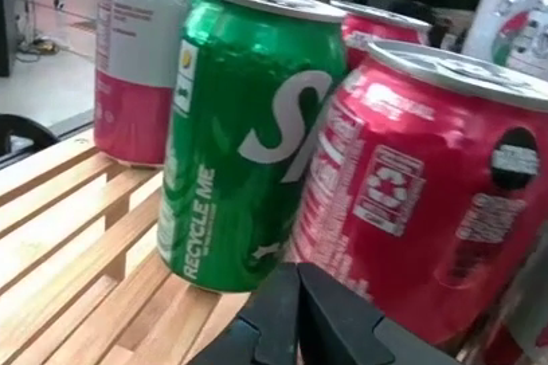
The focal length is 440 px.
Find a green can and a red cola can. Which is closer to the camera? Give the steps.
Green can: pixel (261, 51), depth ≈ 14.0 cm
Red cola can: pixel (439, 163), depth ≈ 10.4 cm
Depths: 10.4 < 14.0
Closer to the camera: red cola can
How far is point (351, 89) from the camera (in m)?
0.122
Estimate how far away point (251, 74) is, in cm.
14.1
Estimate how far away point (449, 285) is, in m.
0.117
